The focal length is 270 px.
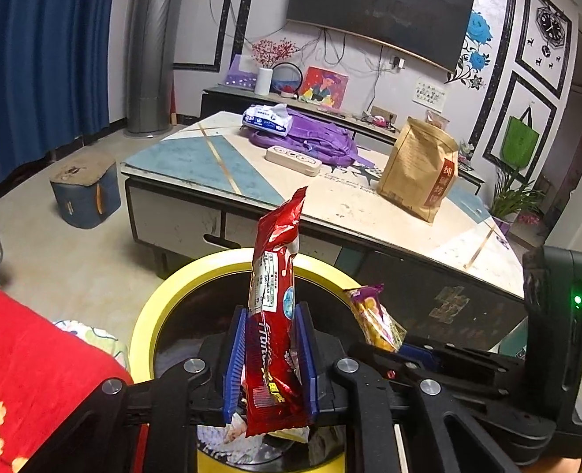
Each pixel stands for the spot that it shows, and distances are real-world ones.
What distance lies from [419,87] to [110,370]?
213.9cm

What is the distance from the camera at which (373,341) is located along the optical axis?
0.171 metres

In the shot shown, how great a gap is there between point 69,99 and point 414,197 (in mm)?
2065

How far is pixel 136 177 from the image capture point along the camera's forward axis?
60.2cm

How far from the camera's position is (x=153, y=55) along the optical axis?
1.488 meters

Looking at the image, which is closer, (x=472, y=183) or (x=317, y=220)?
(x=317, y=220)

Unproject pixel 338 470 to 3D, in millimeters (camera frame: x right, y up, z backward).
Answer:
(42, -182, -152)

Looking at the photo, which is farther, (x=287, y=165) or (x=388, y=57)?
(x=388, y=57)

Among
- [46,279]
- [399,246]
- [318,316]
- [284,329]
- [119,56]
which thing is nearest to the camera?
[284,329]

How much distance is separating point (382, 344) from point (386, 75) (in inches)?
78.18

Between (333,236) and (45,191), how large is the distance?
1.586m

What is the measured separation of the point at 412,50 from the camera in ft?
4.583

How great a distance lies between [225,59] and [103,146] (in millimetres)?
1153

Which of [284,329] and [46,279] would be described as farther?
[46,279]

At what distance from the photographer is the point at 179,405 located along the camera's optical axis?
55 millimetres

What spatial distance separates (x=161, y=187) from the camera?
607 mm

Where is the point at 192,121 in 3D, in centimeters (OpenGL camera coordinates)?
(-84.5, 102.6, -212.8)

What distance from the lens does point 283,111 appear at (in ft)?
2.740

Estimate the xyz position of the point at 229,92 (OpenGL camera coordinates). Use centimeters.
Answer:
(-38.0, 94.4, -155.9)

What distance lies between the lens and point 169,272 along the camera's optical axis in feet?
2.795

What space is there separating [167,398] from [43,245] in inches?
49.90

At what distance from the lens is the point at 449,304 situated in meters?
0.633

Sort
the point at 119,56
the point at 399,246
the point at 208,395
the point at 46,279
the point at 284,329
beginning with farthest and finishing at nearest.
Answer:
the point at 119,56 → the point at 46,279 → the point at 399,246 → the point at 284,329 → the point at 208,395
